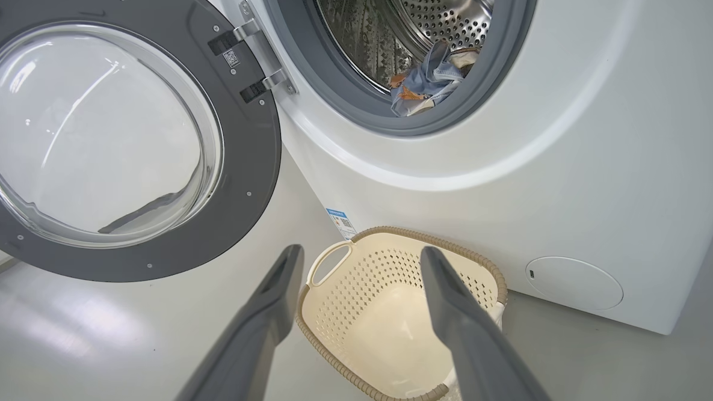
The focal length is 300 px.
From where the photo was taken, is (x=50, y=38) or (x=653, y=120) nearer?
(x=653, y=120)

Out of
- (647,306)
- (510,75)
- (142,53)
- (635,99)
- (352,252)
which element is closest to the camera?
(635,99)

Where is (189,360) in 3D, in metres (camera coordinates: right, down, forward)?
(-0.385, 0.369, 0.652)

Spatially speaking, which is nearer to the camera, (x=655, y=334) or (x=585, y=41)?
(x=585, y=41)

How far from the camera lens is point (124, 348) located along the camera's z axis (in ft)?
2.623

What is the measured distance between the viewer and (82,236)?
0.386 meters

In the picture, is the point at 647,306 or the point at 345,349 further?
the point at 345,349

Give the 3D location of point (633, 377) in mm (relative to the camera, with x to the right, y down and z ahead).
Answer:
(311, 199, 314)

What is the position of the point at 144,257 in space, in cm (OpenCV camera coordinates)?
(-33.0, 8.8, 44.4)

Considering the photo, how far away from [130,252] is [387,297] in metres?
0.428

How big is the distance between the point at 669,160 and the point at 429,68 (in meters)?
0.289

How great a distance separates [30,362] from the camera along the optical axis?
97.3 centimetres

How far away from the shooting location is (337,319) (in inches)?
19.95

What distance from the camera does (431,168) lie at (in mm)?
382

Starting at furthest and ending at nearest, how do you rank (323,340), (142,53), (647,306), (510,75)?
1. (323,340)
2. (142,53)
3. (647,306)
4. (510,75)

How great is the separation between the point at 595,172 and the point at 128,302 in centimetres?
130.7

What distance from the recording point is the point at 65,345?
3.101ft

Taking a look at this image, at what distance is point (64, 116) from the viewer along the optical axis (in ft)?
1.085

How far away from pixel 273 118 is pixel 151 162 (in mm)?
179

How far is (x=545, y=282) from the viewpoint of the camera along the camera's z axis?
1.194 ft

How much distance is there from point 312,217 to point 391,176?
50.8 cm

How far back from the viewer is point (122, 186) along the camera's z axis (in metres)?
0.384

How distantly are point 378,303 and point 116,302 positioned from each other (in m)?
1.057
